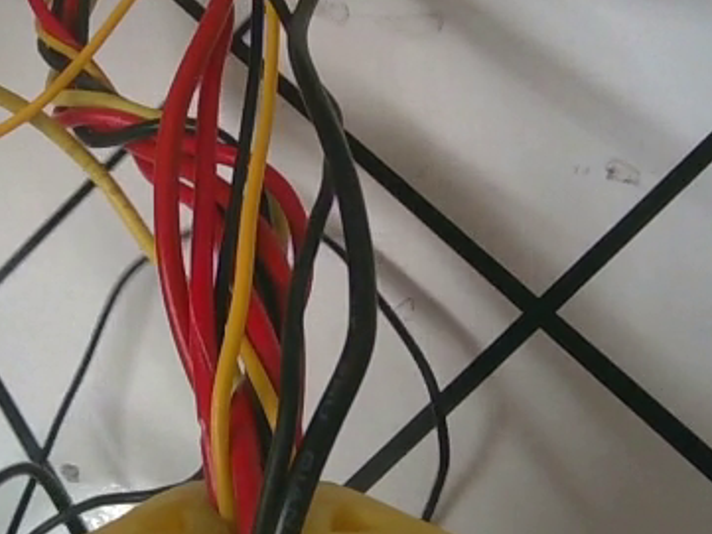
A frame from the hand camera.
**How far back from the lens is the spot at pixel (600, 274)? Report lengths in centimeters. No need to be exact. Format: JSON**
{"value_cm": 15}

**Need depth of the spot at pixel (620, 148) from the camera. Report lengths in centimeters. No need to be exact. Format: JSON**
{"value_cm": 16}

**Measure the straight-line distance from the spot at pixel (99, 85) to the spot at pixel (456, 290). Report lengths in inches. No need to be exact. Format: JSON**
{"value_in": 3}

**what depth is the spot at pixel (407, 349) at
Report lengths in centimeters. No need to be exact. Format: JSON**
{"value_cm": 16}

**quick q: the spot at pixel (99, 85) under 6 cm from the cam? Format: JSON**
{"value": false}

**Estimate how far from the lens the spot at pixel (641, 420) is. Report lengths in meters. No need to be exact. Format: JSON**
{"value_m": 0.14}

